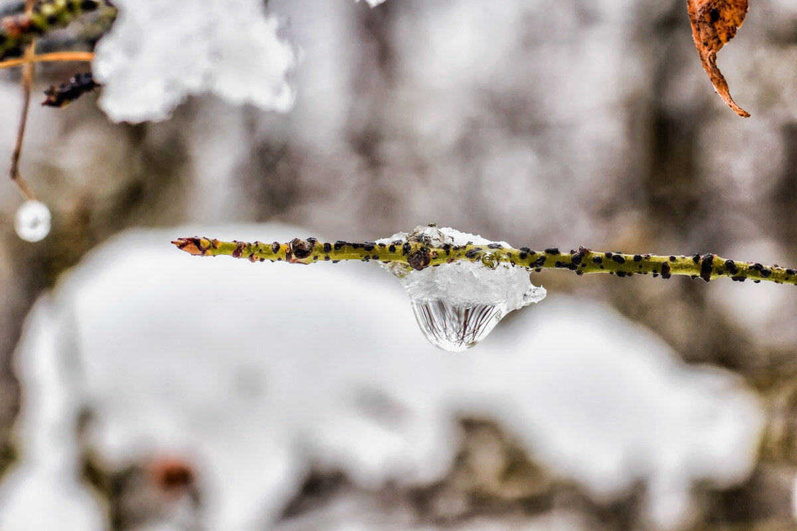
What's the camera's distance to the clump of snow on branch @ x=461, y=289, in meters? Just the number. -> 0.064
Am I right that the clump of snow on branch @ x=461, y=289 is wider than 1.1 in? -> no
